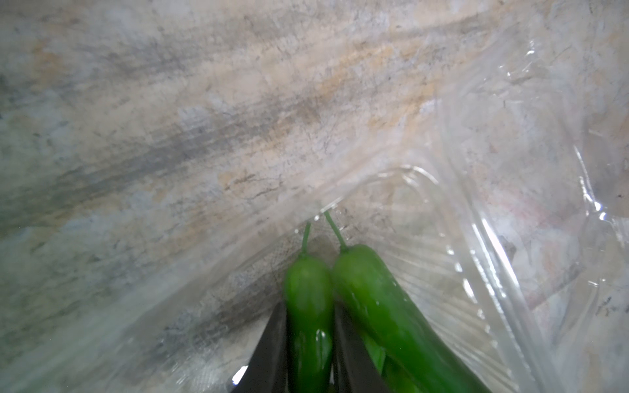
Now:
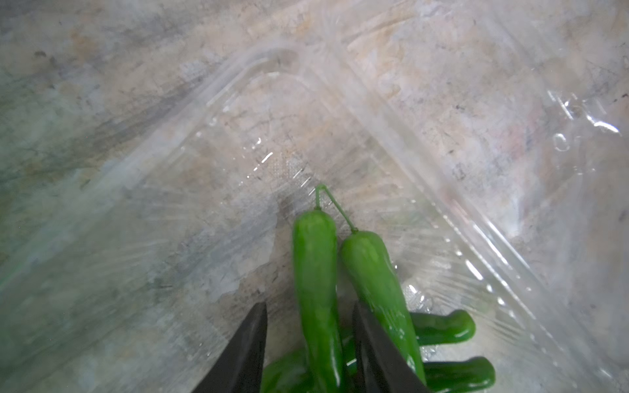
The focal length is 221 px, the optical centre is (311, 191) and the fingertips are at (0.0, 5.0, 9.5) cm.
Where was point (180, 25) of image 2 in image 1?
[183, 58]
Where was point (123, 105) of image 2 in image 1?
[98, 151]
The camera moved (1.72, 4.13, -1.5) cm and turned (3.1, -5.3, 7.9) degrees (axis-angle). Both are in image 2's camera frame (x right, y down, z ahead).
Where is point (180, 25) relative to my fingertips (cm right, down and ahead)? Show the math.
Match in image 1: (183, 58)
Lens distortion: small
Corrected for the turn = (183, 58) rotated by (-3.1, 5.3, -7.9) degrees = (197, 96)
Shift in y = 96 - 25 = 71 px
Pixels from centre = 96 - 191 = -95 px
Depth = (focal length * move down - pixels from centre * move ahead) / shift = (221 * 4.13 - (-95) * (-1.5)) / 71 = (912.73 - 142.5) / 71 = 770.23 / 71 = 10.8 cm
Right of the camera ≈ -6.4 cm
Down from the camera ≈ -7.6 cm
From the fingertips = (right, down, depth) - fingertips = (-6.4, -7.6, 10.8) - (0.0, 5.0, 9.5) = (-6.4, -12.6, 1.3) cm
Between the fingers? no
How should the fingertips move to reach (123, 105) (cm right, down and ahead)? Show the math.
Match in image 1: (98, 151)
Lens distortion: small
Corrected for the turn = (98, 151) rotated by (-3.1, 5.3, -7.9) degrees = (133, 192)
Shift in y = 192 - 105 = 87 px
Pixels from centre = 192 - 191 = 1 px
Depth = (focal length * move down - pixels from centre * move ahead) / shift = (221 * 4.13 - 1 * (-1.5)) / 87 = (912.73 - (-1.5)) / 87 = 914.23 / 87 = 10.5 cm
Right of the camera ≈ -9.0 cm
Down from the camera ≈ -3.9 cm
From the fingertips = (right, down, depth) - fingertips = (-9.0, -3.9, 10.5) - (0.0, 5.0, 9.5) = (-9.0, -8.9, 1.0) cm
Between the fingers? no
